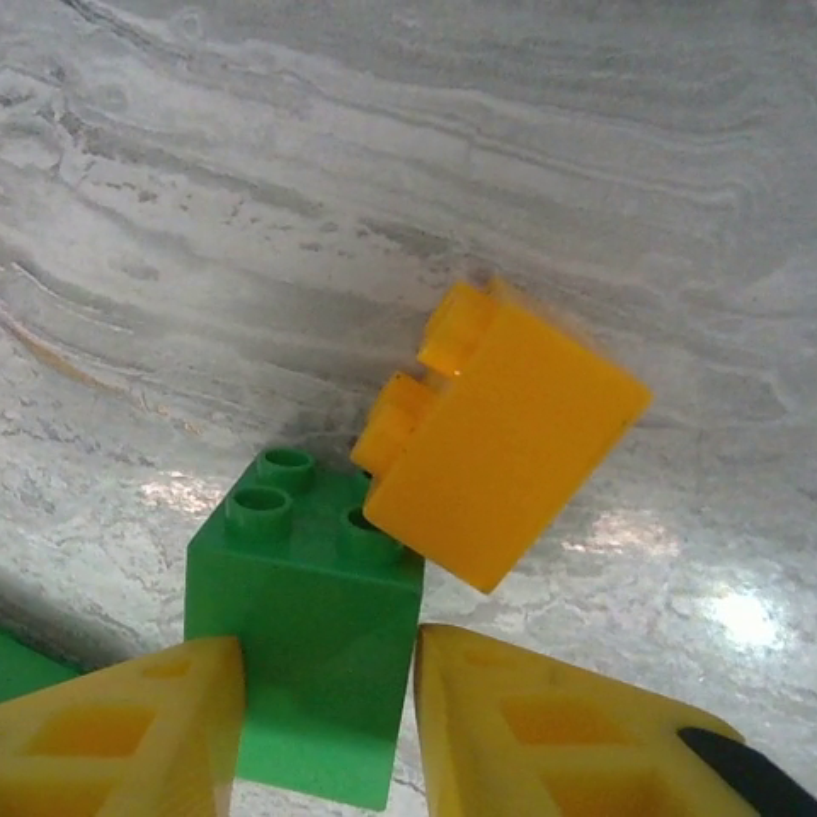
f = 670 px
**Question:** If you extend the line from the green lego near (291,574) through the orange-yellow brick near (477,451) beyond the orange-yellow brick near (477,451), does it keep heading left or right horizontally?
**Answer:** right

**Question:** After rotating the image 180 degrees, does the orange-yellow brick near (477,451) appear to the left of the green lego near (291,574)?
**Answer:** yes

